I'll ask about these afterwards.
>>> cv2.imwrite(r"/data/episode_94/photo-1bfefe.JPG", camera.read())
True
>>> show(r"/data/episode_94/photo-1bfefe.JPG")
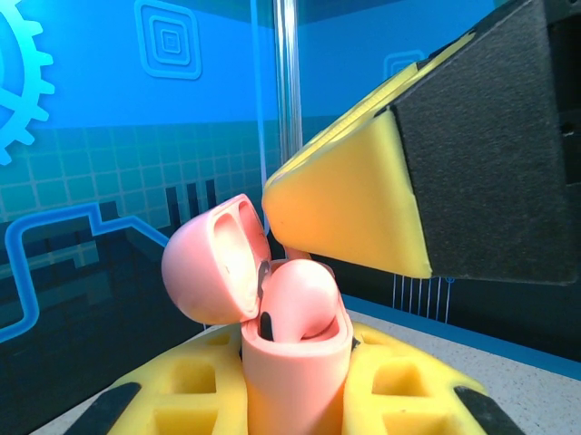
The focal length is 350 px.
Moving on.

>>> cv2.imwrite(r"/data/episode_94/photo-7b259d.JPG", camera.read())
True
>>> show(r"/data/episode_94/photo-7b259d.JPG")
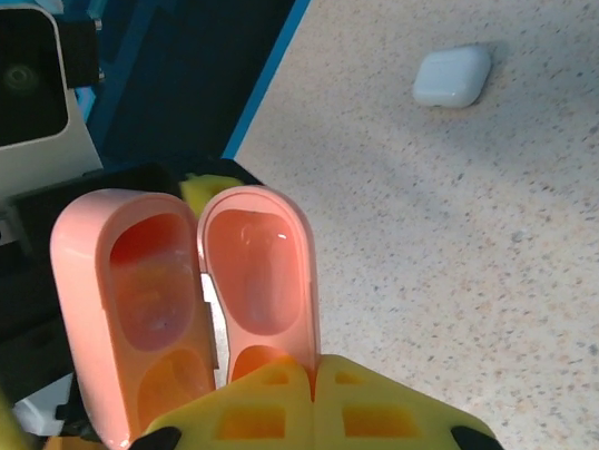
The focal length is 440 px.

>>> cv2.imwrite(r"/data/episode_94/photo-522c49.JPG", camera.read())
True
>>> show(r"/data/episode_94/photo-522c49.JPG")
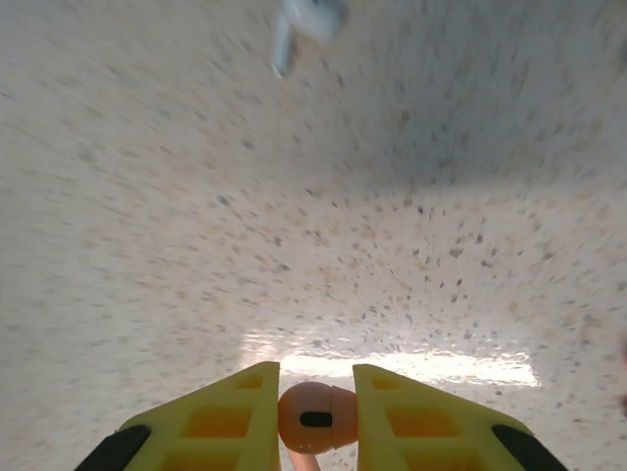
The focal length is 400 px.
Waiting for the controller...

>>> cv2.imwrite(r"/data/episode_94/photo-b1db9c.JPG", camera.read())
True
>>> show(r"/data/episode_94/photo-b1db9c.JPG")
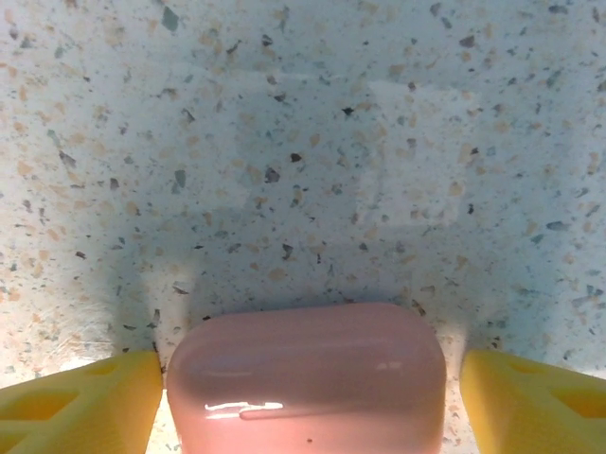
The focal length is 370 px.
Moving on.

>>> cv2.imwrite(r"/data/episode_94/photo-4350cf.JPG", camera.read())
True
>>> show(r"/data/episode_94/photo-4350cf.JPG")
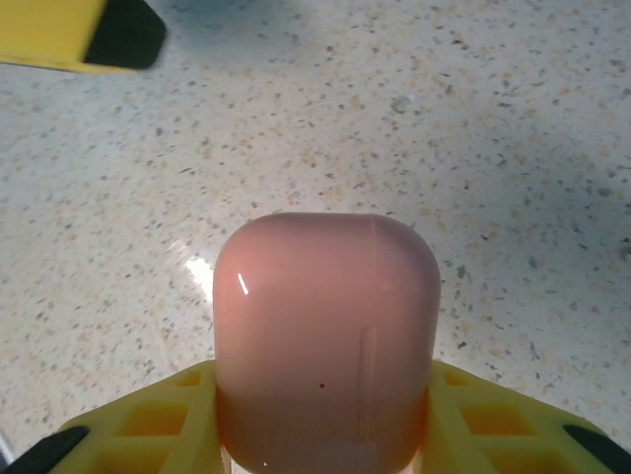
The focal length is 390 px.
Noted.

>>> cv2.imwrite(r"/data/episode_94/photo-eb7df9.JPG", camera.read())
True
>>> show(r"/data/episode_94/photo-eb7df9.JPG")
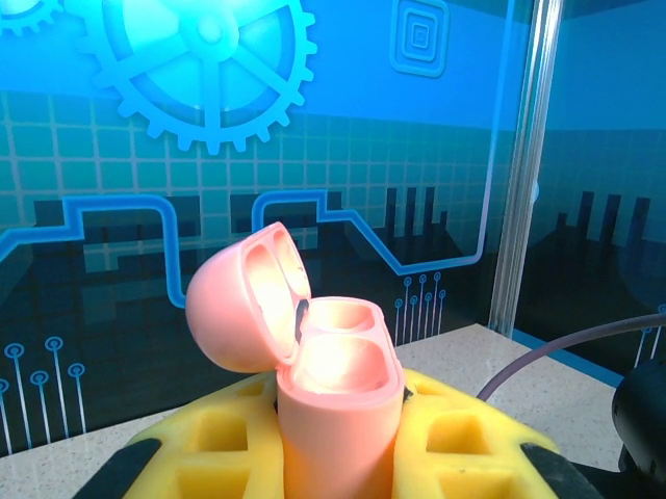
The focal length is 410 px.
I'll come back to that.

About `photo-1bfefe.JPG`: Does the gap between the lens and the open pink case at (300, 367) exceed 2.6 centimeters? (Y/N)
Y.
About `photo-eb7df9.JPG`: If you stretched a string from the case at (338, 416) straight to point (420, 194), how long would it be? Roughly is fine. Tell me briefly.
Looks like 68 centimeters.
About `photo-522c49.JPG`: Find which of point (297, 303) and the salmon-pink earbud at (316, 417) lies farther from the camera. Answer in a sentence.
Point (297, 303) is more distant.
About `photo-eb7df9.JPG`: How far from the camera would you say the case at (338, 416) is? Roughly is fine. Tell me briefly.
6 centimeters.
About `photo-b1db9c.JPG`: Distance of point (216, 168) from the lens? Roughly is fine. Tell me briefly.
About 8 centimeters.
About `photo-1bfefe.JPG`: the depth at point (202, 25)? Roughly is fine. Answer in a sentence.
That's 62 centimeters.
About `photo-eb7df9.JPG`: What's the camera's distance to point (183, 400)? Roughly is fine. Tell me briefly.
Roughly 57 centimeters from the viewpoint.
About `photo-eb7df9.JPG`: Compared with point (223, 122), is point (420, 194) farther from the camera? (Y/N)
Y.
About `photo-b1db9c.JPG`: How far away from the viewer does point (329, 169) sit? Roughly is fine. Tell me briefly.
Approximately 8 centimeters.
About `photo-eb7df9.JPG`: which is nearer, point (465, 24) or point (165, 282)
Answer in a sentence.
Point (165, 282) is nearer the lens.
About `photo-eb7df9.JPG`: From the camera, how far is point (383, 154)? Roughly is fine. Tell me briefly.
Close to 65 centimeters.
